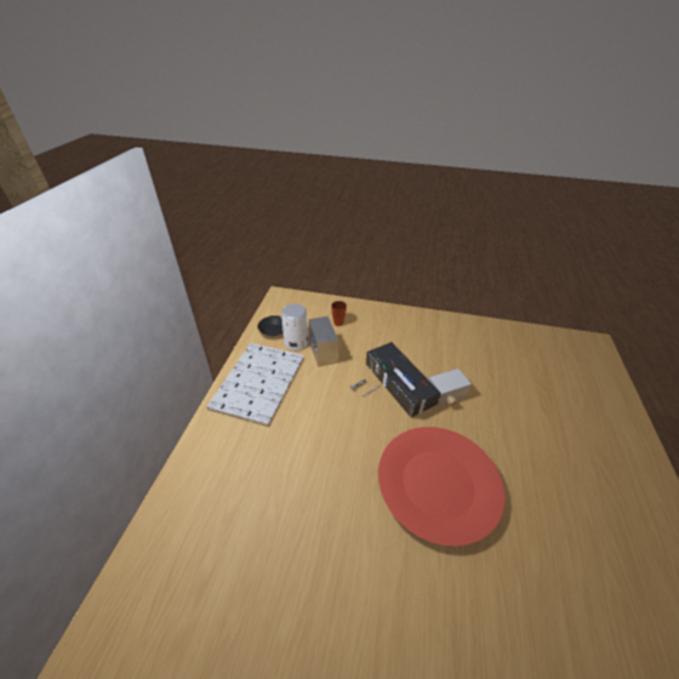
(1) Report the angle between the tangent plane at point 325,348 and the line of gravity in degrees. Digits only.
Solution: 1
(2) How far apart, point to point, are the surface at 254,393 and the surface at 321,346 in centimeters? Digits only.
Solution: 20.6
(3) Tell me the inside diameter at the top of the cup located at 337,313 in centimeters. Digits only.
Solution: 4.3
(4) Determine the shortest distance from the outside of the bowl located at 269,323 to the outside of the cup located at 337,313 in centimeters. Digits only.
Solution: 13.0
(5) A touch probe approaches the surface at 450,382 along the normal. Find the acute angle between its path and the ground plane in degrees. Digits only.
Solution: 89
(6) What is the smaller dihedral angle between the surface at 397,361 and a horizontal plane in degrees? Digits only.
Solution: 0
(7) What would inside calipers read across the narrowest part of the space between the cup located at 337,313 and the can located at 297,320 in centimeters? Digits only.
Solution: 9.6
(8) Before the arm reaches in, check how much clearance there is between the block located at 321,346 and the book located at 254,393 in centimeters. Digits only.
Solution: 3.0
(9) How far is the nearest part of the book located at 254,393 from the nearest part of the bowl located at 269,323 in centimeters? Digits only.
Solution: 3.6
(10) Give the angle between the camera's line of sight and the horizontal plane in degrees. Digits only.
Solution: 43
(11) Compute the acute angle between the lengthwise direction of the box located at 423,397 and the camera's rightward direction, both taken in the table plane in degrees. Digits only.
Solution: 61
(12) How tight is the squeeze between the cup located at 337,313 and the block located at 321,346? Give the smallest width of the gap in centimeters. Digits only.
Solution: 5.5
